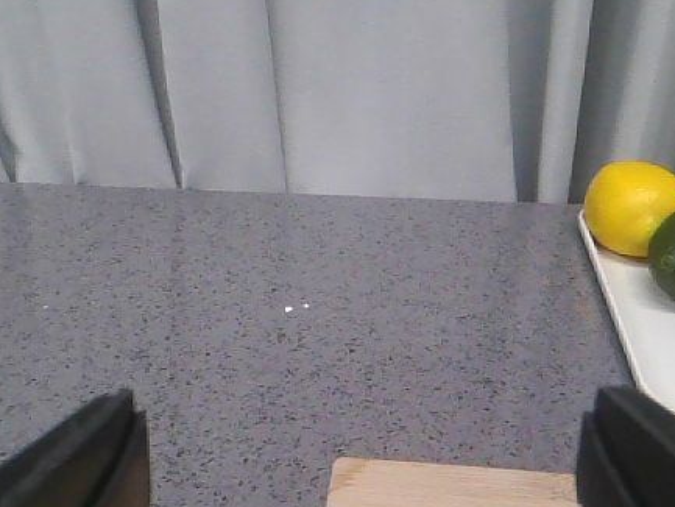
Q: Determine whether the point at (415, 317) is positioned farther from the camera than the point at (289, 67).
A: no
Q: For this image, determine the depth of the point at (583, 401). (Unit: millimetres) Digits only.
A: 401
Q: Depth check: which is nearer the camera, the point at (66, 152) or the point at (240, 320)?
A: point at (240, 320)
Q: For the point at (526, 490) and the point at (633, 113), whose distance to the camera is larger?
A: point at (633, 113)
